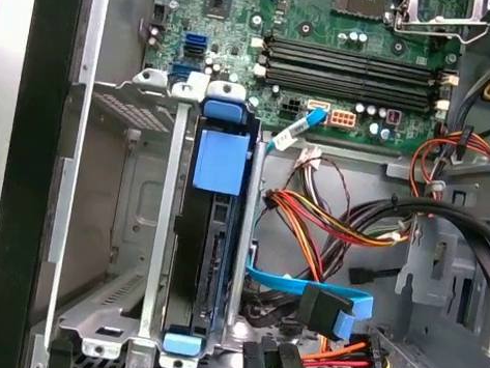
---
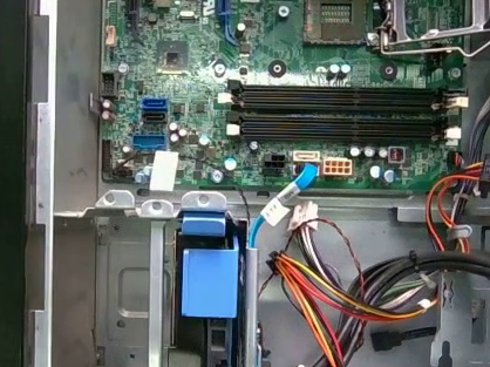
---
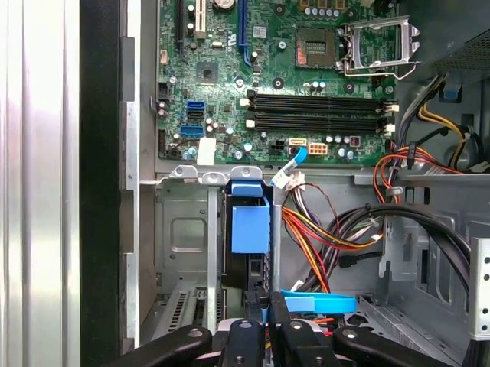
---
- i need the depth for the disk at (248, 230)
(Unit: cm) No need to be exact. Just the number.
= 17
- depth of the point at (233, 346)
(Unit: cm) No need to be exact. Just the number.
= 10
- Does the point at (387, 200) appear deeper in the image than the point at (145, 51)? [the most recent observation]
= yes
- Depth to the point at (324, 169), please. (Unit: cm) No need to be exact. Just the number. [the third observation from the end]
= 33
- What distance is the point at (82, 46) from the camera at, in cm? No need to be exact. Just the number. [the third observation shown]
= 14
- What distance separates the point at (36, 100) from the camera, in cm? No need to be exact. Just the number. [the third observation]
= 31
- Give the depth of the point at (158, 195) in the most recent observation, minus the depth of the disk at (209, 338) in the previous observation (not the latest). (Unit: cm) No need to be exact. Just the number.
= 14
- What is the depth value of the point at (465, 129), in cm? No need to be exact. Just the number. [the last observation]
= 33
